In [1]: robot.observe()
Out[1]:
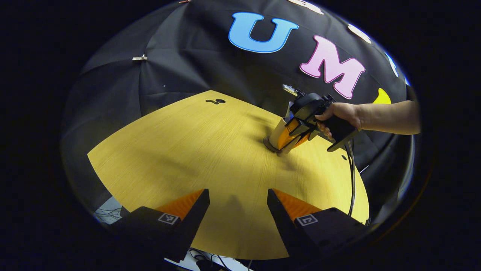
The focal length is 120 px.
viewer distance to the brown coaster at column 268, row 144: 15.2 inches
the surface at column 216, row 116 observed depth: 17.2 inches
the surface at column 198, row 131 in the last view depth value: 13.1 inches
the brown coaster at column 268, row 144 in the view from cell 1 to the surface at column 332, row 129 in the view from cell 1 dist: 8.3 inches
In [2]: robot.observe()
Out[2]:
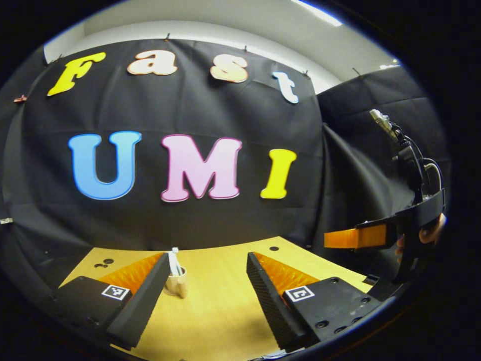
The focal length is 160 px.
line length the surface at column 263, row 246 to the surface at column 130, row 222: 26.4 inches
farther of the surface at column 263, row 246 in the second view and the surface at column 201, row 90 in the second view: the surface at column 263, row 246 in the second view
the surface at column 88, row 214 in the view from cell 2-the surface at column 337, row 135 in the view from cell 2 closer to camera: the surface at column 88, row 214 in the view from cell 2
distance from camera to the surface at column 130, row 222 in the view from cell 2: 21.9 inches
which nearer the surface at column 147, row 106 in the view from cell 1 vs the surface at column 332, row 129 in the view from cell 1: the surface at column 332, row 129 in the view from cell 1
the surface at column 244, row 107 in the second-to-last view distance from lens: 24.0 inches
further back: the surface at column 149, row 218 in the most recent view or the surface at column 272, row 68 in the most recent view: the surface at column 272, row 68 in the most recent view
